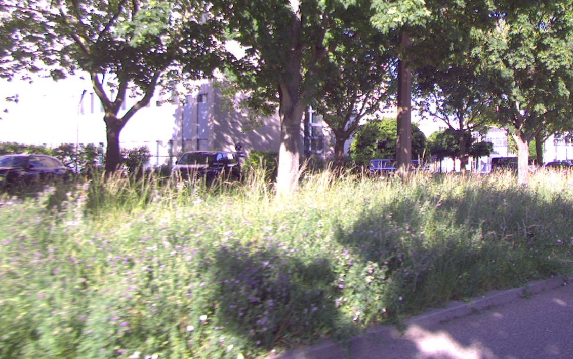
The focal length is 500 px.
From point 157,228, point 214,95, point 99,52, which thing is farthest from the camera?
point 214,95

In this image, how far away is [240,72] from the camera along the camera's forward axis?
500 inches

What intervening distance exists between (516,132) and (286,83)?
38.5 feet

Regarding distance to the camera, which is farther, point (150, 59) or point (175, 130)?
point (175, 130)

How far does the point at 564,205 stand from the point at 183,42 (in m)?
9.73

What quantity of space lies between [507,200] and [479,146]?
46.3 metres

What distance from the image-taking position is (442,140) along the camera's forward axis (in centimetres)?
4738

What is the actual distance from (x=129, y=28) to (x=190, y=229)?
5241mm

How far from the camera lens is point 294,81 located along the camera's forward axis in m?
12.9

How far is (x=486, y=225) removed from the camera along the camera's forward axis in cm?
568

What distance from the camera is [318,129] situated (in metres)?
42.7

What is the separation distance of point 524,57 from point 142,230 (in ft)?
50.8

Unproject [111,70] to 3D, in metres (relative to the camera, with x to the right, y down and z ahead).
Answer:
(-4.06, -2.47, 12.27)

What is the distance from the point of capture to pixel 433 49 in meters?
13.5

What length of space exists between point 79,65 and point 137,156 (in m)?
18.6

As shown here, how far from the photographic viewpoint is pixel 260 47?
37.7 feet

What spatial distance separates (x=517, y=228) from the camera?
5.96m

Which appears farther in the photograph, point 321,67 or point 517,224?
point 321,67

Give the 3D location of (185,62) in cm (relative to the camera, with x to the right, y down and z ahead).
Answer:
(-247, -278, 1270)

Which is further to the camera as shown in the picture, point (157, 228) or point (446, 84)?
point (446, 84)

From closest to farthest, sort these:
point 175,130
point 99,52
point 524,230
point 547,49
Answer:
point 524,230, point 99,52, point 547,49, point 175,130

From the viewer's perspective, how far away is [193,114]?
37186 mm

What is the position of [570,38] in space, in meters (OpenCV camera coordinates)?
(9.71, -4.64, 16.02)
